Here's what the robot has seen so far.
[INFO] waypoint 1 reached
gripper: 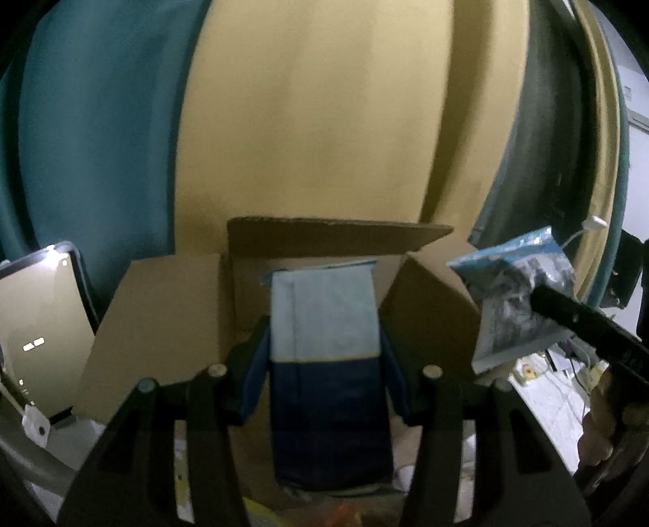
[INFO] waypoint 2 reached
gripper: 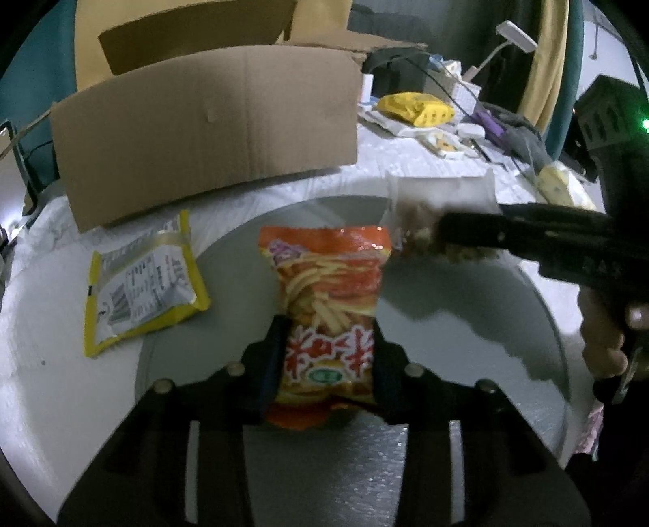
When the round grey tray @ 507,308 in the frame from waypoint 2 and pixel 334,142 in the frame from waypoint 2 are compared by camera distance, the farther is pixel 334,142 in the frame from waypoint 2.
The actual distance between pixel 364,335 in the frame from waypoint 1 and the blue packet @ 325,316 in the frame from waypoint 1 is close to 19 mm.
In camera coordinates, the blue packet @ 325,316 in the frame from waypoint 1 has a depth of 106 mm.
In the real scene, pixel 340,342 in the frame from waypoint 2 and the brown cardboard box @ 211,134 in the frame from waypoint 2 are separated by 162 mm, point to point.
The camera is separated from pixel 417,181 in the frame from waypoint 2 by 153 mm.
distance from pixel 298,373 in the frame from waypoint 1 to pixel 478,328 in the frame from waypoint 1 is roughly 247 mm
